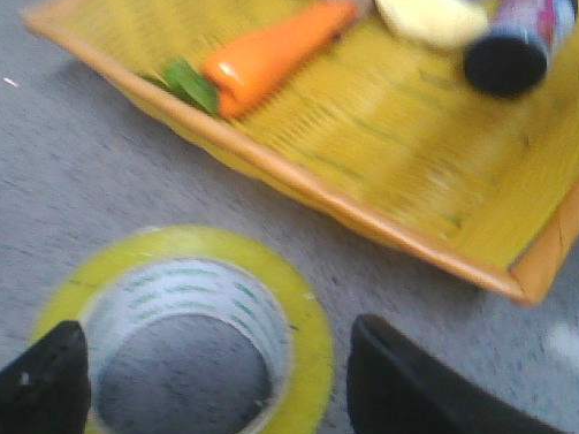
If you crop this photo a little at a time from the top edge, which of the banana or the wide yellow tape roll gets cut off first?
[1] the wide yellow tape roll
[2] the banana

2

If the arm picks up objects in order from the right of the image to the left, which does it grab first, the banana or the wide yellow tape roll?
[1] the banana
[2] the wide yellow tape roll

1

When the wrist drifts left in the image from above the wide yellow tape roll, is it going toward or away from the banana?
[1] away from
[2] toward

1

Treating the picture as a map oriented with south at the top, which is further south: the banana or the wide yellow tape roll?
[1] the banana
[2] the wide yellow tape roll

1

A time-of-flight sensor at the camera times light round trips. Which gives the shorter round trip: the banana or the wide yellow tape roll?
[1] the banana
[2] the wide yellow tape roll

2

